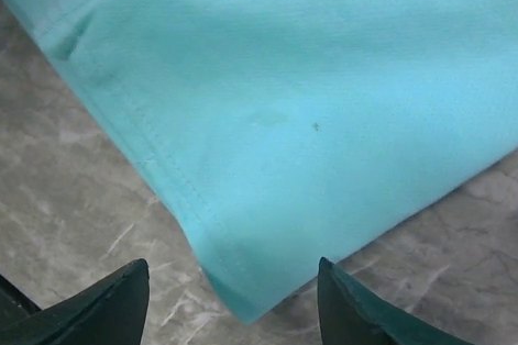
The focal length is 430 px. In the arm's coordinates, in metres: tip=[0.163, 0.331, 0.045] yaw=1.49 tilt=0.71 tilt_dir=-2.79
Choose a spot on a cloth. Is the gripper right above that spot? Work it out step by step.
Cloth: pixel (297, 100)
Spot straight below the gripper: (258, 248)
Gap right in the image ≈ 0.014 m
Gap up in the image ≈ 0.057 m
Image right, in the arm's axes = (cos(yaw), sin(yaw)) = (cos(1.49), sin(1.49)) = (0.081, 0.997)
Image up, in the arm's axes = (-sin(yaw), cos(yaw)) = (-0.997, 0.081)
Move = gap right × image right + gap up × image up = 0.014 × (0.081, 0.997) + 0.057 × (-0.997, 0.081) = (-0.056, 0.019) m
New position = tip + move = (0.163, 0.331) + (-0.056, 0.019) = (0.107, 0.350) m
Length of the move = √((-0.056)² + 0.019²) = 0.059 m
Lined up (within 0.02 m)? 0.059 ≥ 0.02, so no
